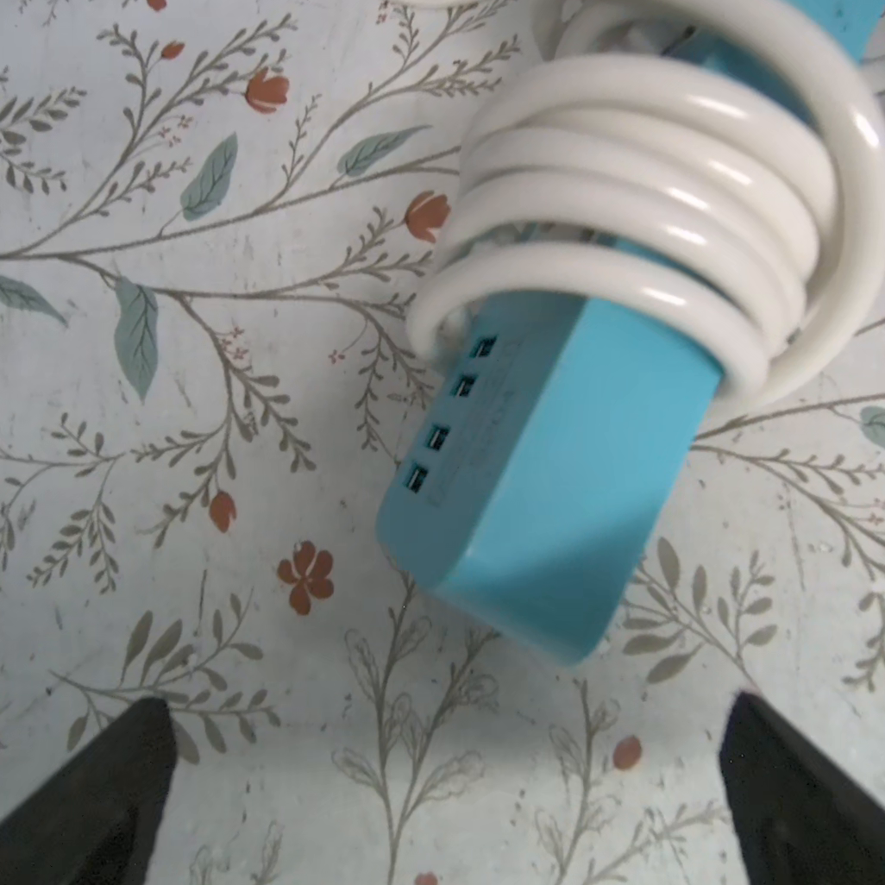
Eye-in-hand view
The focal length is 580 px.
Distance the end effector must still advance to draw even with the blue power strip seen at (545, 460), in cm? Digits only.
1.6
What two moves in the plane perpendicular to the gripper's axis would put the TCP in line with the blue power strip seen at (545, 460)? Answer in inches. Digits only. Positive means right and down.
(0.6, -1.5)
